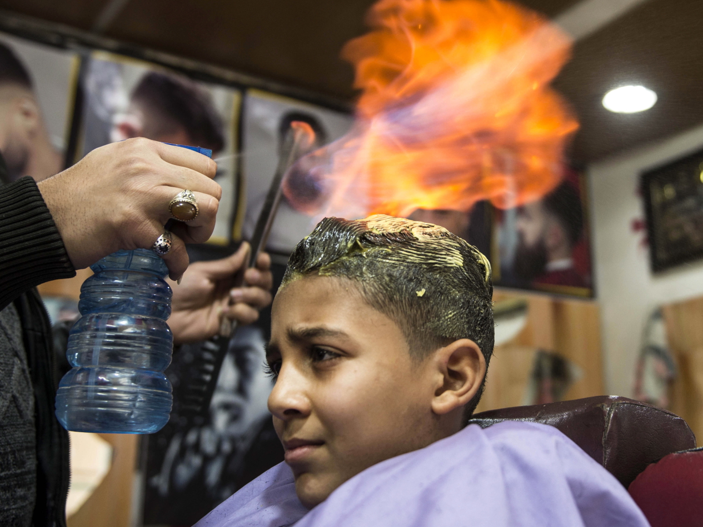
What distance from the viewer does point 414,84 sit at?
2050mm

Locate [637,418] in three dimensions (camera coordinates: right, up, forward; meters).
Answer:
(0.46, -0.25, 1.10)

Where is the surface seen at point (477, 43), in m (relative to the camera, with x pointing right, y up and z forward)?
(0.42, 0.74, 2.29)

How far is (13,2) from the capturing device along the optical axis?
339 cm

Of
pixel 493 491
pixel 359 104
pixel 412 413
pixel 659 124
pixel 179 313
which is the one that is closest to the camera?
pixel 493 491

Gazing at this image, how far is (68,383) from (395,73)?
1378 mm

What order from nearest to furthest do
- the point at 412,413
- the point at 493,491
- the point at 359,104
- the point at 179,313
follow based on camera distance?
1. the point at 493,491
2. the point at 412,413
3. the point at 179,313
4. the point at 359,104

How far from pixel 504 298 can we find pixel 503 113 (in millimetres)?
2395

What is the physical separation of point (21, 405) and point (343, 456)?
645 mm

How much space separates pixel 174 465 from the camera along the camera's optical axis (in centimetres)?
336

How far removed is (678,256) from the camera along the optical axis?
166 inches

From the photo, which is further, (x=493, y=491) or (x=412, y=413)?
(x=412, y=413)

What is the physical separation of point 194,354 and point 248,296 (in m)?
0.79

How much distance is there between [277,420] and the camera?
119cm

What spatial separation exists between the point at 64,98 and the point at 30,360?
8.19 ft

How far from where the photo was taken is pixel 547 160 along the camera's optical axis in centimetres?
376

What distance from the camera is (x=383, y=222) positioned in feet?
4.25

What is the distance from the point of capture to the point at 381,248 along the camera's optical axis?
122cm

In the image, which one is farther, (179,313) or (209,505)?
(209,505)

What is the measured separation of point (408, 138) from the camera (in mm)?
1868

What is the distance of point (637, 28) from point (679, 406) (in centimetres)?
223

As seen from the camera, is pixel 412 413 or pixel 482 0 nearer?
pixel 412 413

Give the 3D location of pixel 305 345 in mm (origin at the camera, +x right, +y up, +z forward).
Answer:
(-78, -138, 1161)
